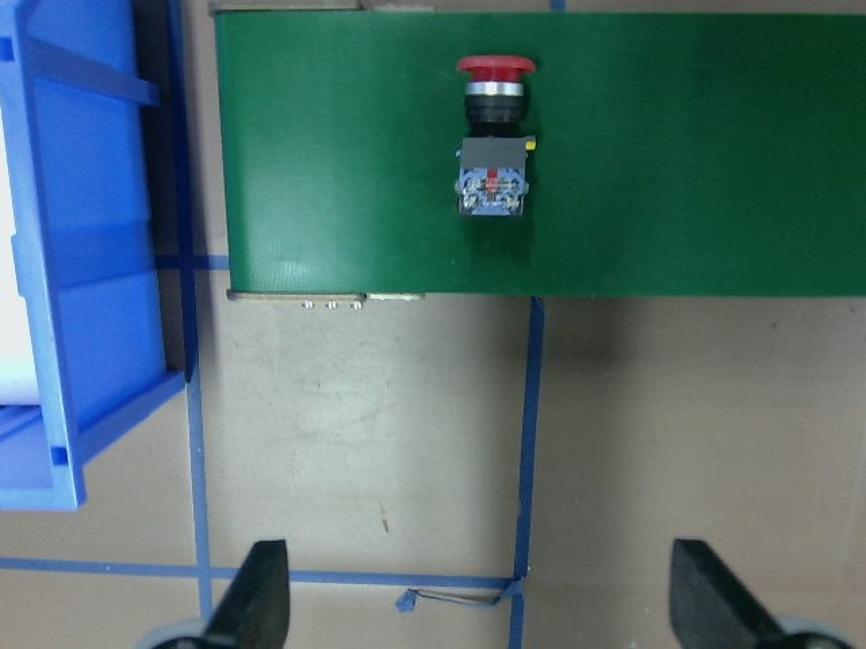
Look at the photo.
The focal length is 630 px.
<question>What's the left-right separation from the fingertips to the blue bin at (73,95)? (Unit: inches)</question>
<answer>left by 7.9</answer>
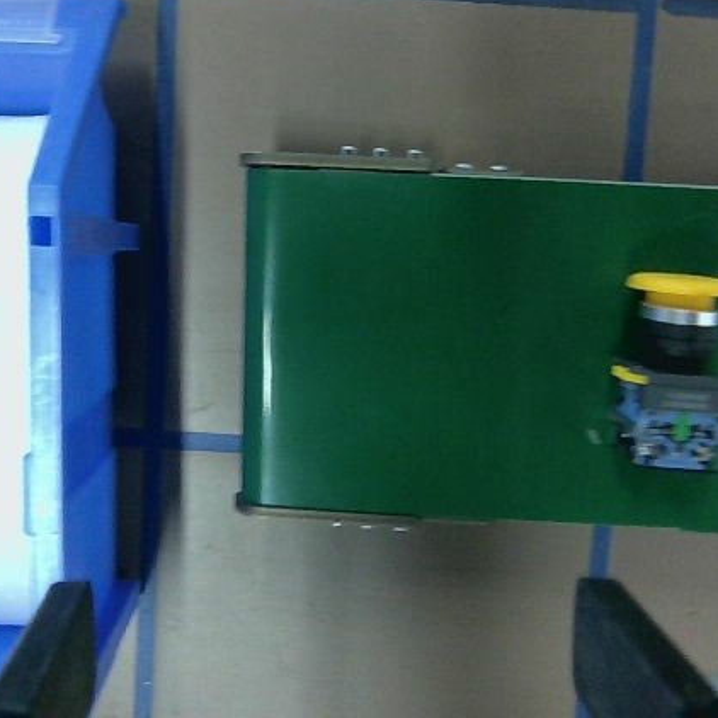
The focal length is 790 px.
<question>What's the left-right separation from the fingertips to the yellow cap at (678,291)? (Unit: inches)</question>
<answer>right by 6.0</answer>
